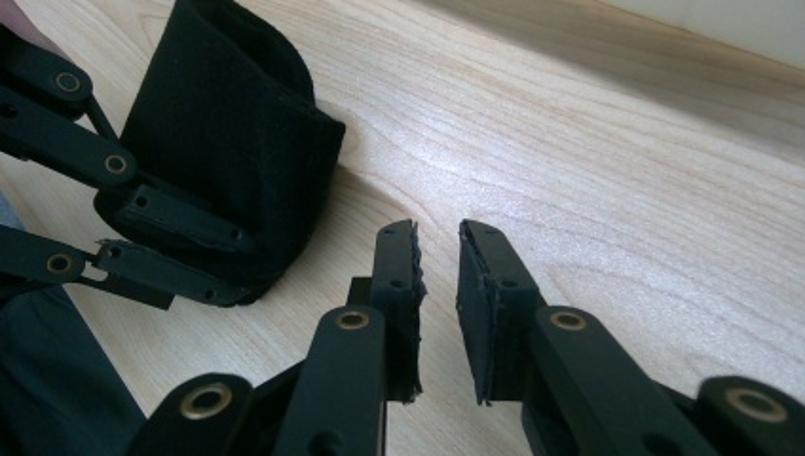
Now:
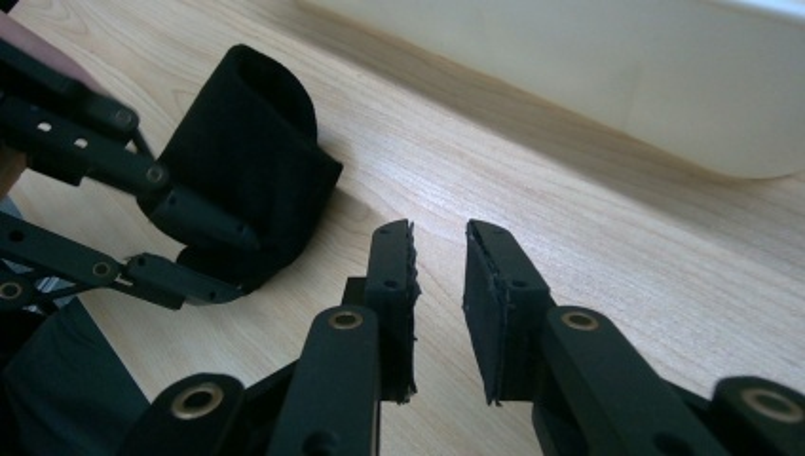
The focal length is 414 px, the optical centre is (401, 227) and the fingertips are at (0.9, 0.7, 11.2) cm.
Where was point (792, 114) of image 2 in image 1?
out of view
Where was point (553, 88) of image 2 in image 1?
out of view
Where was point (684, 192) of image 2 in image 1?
[763, 104]
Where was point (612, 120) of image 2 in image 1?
[667, 14]
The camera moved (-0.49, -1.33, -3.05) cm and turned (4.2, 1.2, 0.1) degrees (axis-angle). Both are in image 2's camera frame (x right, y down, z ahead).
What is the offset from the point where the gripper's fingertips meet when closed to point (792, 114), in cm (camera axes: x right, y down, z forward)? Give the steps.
In image 1: out of view, so can't triangulate
Depth by eye ≈ 10.3 cm
Right of the camera = (x − centre x) × depth ÷ focal length = (792 − 401) × 10.3 ÷ 414 = 9.7 cm
Down from the camera = (y − centre y) × depth ÷ focal length = (114 − 227) × 10.3 ÷ 414 = -2.8 cm
Offset = (right, down, depth) − fingertips = (9.7, -2.8, 10.3) − (0.9, 0.7, 11.2) = (8.8, -3.5, -0.9) cm
Between the fingers? no
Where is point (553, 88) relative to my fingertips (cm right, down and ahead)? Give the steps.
In image 1: out of view, so can't triangulate
Depth by eye ≈ 15.9 cm
Right of the camera = (x − centre x) × depth ÷ focal length = (553 − 401) × 15.9 ÷ 414 = 5.8 cm
Down from the camera = (y − centre y) × depth ÷ focal length = (88 − 227) × 15.9 ÷ 414 = -5.3 cm
Offset = (right, down, depth) − fingertips = (5.8, -5.3, 15.9) − (0.9, 0.7, 11.2) = (4.9, -6.0, 4.7) cm
Between the fingers? no
